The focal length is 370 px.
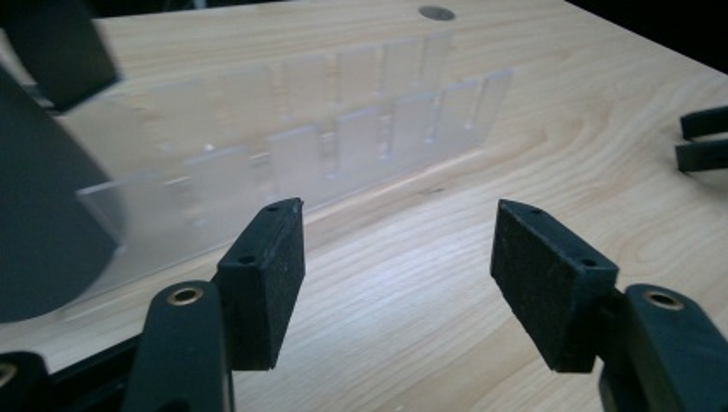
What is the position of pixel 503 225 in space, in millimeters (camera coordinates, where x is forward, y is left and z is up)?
(103, -39, -5)

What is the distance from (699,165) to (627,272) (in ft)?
0.56

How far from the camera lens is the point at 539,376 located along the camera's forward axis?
0.22 metres

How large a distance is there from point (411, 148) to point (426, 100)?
44 millimetres

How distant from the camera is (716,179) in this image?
0.37 m

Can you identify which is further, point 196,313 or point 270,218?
point 270,218

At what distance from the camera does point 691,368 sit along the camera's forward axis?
2.06 inches

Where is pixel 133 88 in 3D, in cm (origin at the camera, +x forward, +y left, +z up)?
(40.5, 25.3, 12.9)

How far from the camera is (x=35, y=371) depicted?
0.06 metres

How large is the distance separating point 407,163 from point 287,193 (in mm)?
110

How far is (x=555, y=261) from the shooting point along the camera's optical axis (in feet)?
0.26

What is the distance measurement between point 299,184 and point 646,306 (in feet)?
0.74

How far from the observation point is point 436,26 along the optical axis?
616mm

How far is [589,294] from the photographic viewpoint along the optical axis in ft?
0.24

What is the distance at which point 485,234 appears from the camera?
0.963 feet

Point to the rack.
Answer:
[344,145]

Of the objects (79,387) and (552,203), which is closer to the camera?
(79,387)

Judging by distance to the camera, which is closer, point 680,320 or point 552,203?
point 680,320
